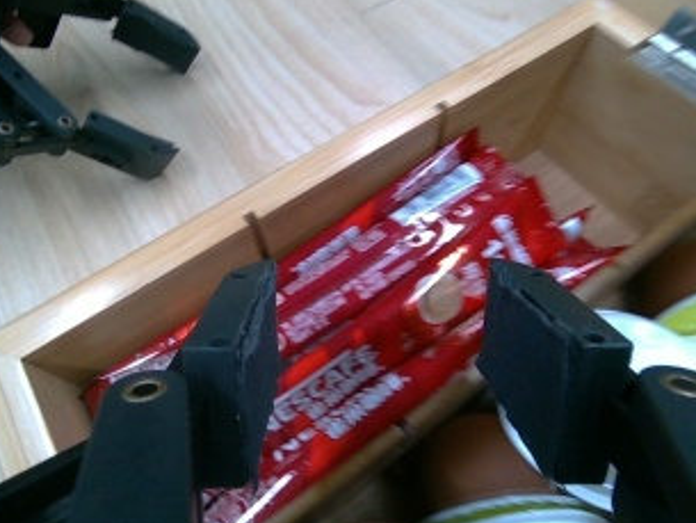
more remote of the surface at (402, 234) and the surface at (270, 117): surface at (270, 117)
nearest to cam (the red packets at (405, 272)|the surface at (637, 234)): red packets at (405, 272)
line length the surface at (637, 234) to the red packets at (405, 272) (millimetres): 118
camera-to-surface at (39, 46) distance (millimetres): 249
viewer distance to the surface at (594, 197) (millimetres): 215
